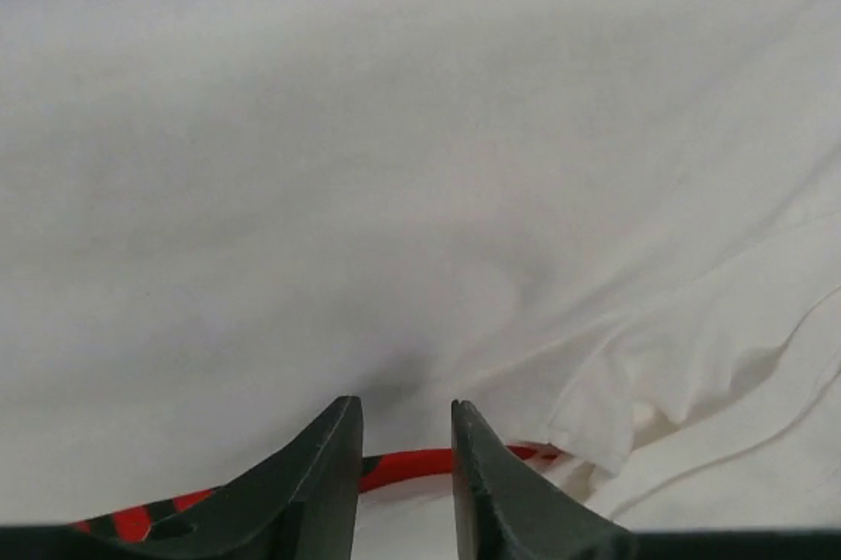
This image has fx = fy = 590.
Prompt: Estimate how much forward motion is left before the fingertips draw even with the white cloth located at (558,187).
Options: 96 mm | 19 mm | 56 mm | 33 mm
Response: 56 mm

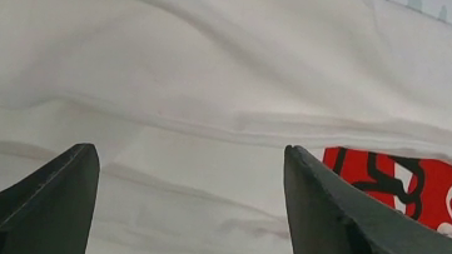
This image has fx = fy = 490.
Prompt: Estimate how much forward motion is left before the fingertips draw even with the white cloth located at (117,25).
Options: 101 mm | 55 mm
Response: 101 mm

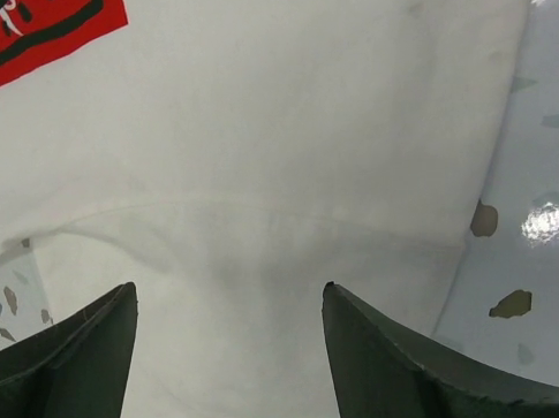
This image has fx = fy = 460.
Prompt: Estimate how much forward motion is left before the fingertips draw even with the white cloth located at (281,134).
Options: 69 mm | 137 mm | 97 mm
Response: 69 mm

